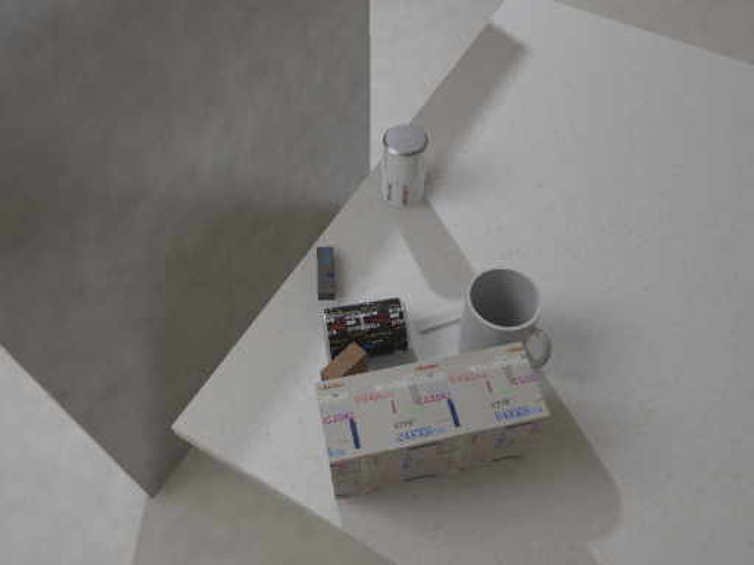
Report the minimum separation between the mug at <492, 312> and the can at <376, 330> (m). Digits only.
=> 0.067
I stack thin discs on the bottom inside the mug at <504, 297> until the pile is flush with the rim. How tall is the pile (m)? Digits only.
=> 0.119
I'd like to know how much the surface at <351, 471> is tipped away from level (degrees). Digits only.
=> 90
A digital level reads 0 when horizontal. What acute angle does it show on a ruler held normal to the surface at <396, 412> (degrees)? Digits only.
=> 90
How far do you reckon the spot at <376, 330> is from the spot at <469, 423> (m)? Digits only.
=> 0.194
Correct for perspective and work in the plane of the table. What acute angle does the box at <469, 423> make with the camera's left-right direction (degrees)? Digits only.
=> 13
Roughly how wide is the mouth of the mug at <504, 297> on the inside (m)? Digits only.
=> 0.085
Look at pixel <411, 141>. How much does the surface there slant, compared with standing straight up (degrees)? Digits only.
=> 90
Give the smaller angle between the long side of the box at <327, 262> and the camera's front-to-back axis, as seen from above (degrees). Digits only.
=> 4
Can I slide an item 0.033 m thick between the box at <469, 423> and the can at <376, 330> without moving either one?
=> yes
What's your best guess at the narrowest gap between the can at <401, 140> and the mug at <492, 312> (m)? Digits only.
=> 0.218
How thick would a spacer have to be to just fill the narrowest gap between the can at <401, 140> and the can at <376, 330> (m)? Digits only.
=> 0.194
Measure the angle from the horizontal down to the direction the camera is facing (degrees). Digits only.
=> 56
